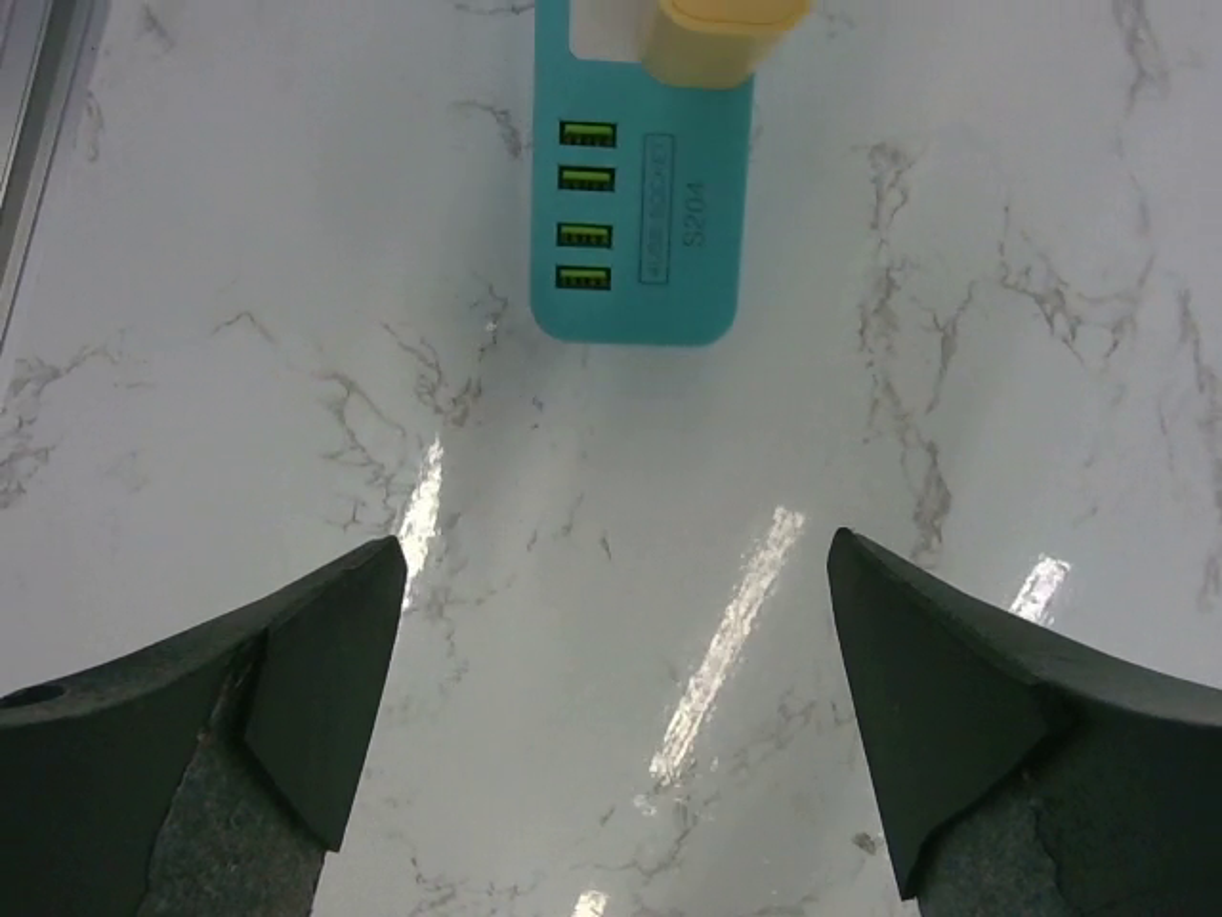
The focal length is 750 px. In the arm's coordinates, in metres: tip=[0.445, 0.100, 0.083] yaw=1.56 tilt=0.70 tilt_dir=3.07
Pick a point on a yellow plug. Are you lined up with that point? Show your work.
Yellow plug: pixel (701, 42)
Where the gripper would land if lowered straight down: (604, 485)
Error right in the picture ≈ 0.017 m
Error up in the picture ≈ 0.094 m
Picture right, in the arm's axes = (cos(yaw), sin(yaw)) = (cos(1.56), sin(1.56)) = (0.011, 1.000)
Picture up, in the arm's axes = (-sin(yaw), cos(yaw)) = (-1.000, 0.011)
Move = error right × picture right + error up × picture up = 0.017 × (0.011, 1.000) + 0.094 × (-1.000, 0.011) = (-0.094, 0.018) m
Goal = tip + move = (0.445, 0.100) + (-0.094, 0.018) = (0.351, 0.118) m
Distance to move = √((-0.094)² + 0.018²) = 0.096 m
Lined up (within 0.02 m)? 0.096 ≥ 0.02, so no
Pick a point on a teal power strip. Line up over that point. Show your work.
Teal power strip: pixel (638, 195)
Where the gripper would land if lowered straight down: (604, 485)
Error right in the picture ≈ 0.008 m
Error up in the picture ≈ 0.073 m
Picture right, in the arm's axes = (cos(yaw), sin(yaw)) = (cos(1.56), sin(1.56)) = (0.011, 1.000)
Picture up, in the arm's axes = (-sin(yaw), cos(yaw)) = (-1.000, 0.011)
Move = error right × picture right + error up × picture up = 0.008 × (0.011, 1.000) + 0.073 × (-1.000, 0.011) = (-0.073, 0.009) m
Goal = tip + move = (0.445, 0.100) + (-0.073, 0.009) = (0.372, 0.109) m
Distance to move = √((-0.073)² + 0.009²) = 0.074 m
Already lined up (within 0.02 m)? 0.074 ≥ 0.02, so no
